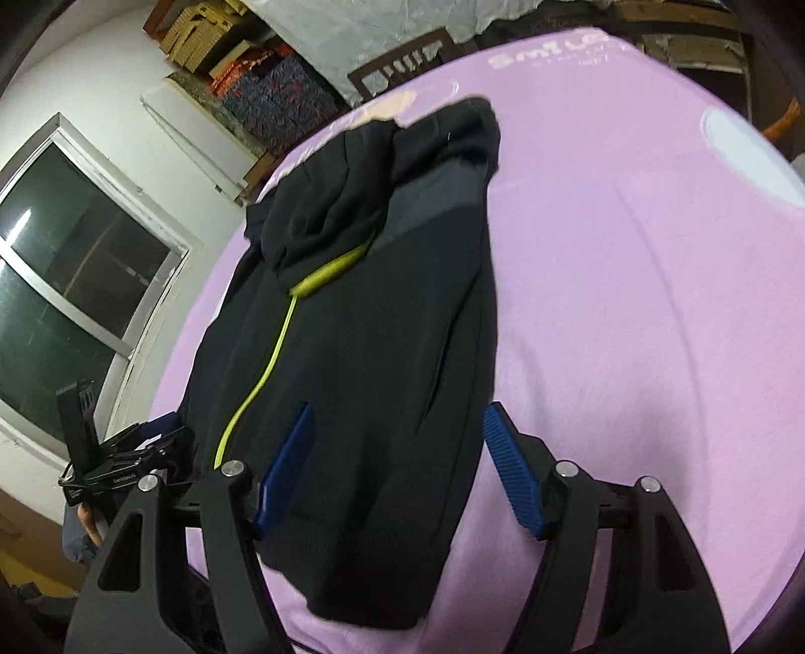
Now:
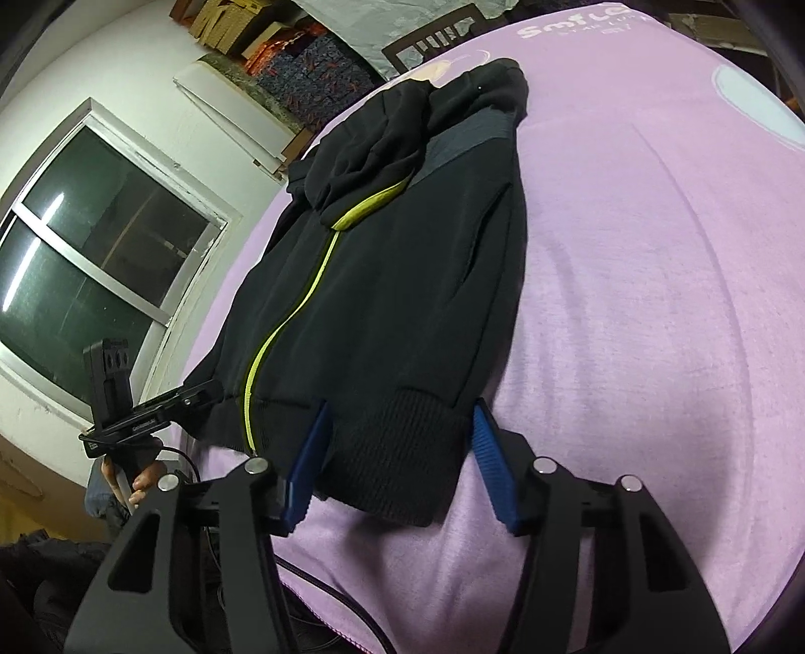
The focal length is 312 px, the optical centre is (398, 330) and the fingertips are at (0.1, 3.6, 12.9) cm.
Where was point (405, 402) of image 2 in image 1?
[381, 543]
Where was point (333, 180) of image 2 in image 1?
[289, 242]
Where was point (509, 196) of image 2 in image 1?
[479, 291]
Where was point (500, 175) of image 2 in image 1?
[470, 263]
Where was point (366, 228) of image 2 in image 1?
[325, 299]
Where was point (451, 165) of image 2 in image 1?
[415, 234]
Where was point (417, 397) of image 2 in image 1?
[394, 538]
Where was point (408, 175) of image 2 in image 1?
[368, 238]
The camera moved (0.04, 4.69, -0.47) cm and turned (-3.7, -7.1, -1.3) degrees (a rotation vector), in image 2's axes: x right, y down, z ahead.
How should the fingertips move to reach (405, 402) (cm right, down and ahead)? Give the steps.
In image 1: (381, 543)
Lens distortion: too large to triangulate
Estimated depth ≈ 11.7 cm
Right of the camera = (x − centre x) × depth ÷ focal length = (405 − 398) × 11.7 ÷ 312 = 0.3 cm
Down from the camera = (y − centre y) × depth ÷ focal length = (402 − 330) × 11.7 ÷ 312 = 2.7 cm
Offset = (right, down, depth) − fingertips = (0.3, 2.7, 11.7) − (0.1, 3.6, 12.9) = (0.2, -0.9, -1.2) cm
Between the fingers? maybe
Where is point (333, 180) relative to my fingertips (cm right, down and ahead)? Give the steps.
In image 1: (289, 242)
Lens distortion: too large to triangulate
Estimated depth ≈ 27.8 cm
Right of the camera ≈ -6.5 cm
Down from the camera ≈ -14.8 cm
Offset = (right, down, depth) − fingertips = (-6.5, -14.8, 27.8) − (0.1, 3.6, 12.9) = (-6.6, -18.4, 14.9) cm
Between the fingers? no
